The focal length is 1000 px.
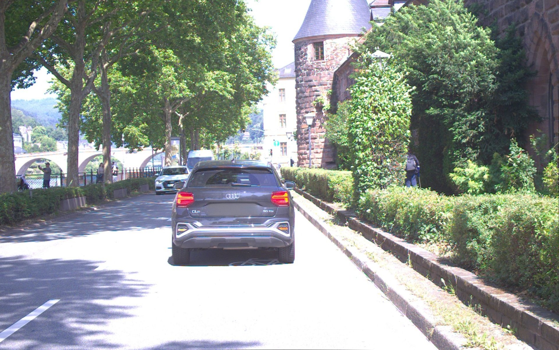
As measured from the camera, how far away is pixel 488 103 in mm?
29680

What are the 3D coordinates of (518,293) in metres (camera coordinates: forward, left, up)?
(8.59, -2.07, -1.04)

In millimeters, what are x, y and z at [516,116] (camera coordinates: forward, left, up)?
(29129, -6982, 1585)

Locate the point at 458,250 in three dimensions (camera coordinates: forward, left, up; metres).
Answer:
(10.82, -1.96, -0.85)

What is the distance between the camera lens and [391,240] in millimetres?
15168

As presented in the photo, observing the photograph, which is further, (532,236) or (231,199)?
(231,199)

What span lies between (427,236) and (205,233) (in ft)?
9.78

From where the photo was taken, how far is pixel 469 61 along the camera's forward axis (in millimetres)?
28895

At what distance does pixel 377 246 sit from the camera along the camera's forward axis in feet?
50.8

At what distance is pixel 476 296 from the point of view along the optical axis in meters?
9.21

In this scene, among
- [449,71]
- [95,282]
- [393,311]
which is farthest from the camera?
[449,71]

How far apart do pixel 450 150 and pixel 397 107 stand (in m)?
13.1

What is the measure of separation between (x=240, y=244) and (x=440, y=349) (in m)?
6.03

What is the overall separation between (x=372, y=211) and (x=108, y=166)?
45893 mm

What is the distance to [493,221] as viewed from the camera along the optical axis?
999cm

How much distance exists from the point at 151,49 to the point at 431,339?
5781 cm

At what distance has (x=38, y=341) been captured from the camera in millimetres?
8349

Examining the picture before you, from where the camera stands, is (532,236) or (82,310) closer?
(532,236)

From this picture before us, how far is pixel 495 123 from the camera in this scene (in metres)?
29.0

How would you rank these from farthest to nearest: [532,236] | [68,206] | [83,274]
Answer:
[68,206]
[83,274]
[532,236]

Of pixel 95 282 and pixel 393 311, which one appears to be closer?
pixel 393 311

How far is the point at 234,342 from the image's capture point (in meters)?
8.21

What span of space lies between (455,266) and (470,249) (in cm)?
24
